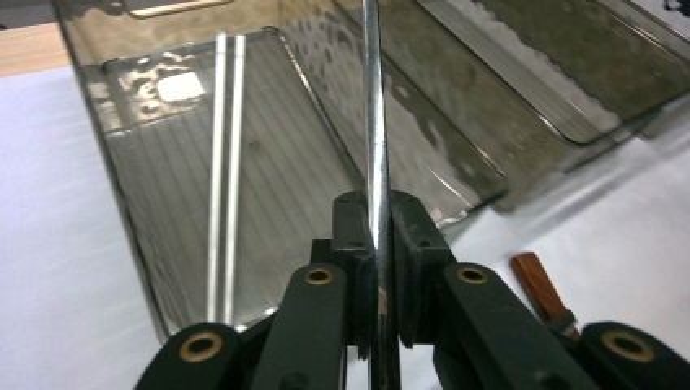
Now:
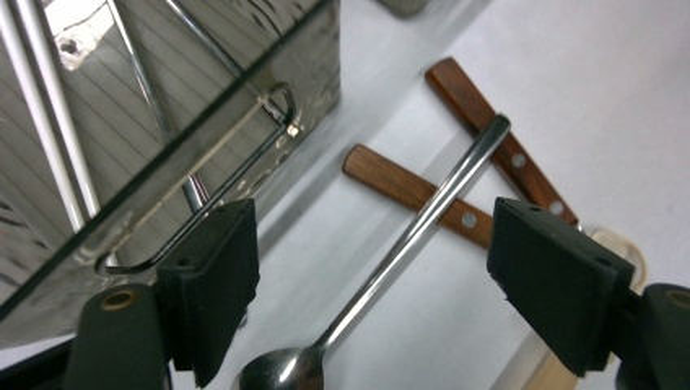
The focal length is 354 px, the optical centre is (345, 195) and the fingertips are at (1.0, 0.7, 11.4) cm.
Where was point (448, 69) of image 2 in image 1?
[530, 261]
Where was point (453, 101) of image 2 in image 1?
[531, 286]
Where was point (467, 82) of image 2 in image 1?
[545, 276]
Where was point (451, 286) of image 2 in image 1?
out of view
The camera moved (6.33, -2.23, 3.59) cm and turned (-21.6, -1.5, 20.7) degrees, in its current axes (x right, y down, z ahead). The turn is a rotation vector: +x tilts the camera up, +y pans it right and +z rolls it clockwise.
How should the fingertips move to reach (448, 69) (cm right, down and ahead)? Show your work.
In image 1: (530, 261)
Lens distortion: small
Corrected for the turn = (530, 261) rotated by (21.6, 1.5, -20.7) degrees = (536, 53)
Shift in x = 536 - 448 = 88 px
Pixels from centre = 536 - 345 = 191 px
Depth = (focal length · move right - pixels from centre · move ahead) / shift = (354 · 6.33 - 191 · 3.59) / 88 = (2240.82 - 685.69) / 88 = 1555.13 / 88 = 17.7 cm
Right of the camera = (x - centre x) · depth / focal length = (448 - 345) · 17.7 / 354 = 5.1 cm
Down from the camera = (y - centre y) · depth / focal length = (69 - 195) · 17.7 / 354 = -6.3 cm
From the fingertips = (right, down, depth) - fingertips = (5.1, -6.3, 17.7) - (1.0, 0.7, 11.4) = (4.1, -7.0, 6.3) cm
Between the fingers? no
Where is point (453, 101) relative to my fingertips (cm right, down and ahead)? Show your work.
In image 1: (531, 286)
Lens distortion: small
Corrected for the turn = (531, 286) rotated by (21.6, 1.5, -20.7) degrees = (541, 78)
Shift in x = 541 - 453 = 88 px
Pixels from centre = 541 - 345 = 196 px
Depth = (focal length · move right - pixels from centre · move ahead) / shift = (354 · 6.33 - 196 · 3.59) / 88 = (2240.82 - 703.64) / 88 = 1537.18 / 88 = 17.5 cm
Right of the camera = (x - centre x) · depth / focal length = (453 - 345) · 17.5 / 354 = 5.3 cm
Down from the camera = (y - centre y) · depth / focal length = (101 - 195) · 17.5 / 354 = -4.6 cm
From the fingertips = (right, down, depth) - fingertips = (5.3, -4.6, 17.5) - (1.0, 0.7, 11.4) = (4.3, -5.3, 6.1) cm
Between the fingers? no
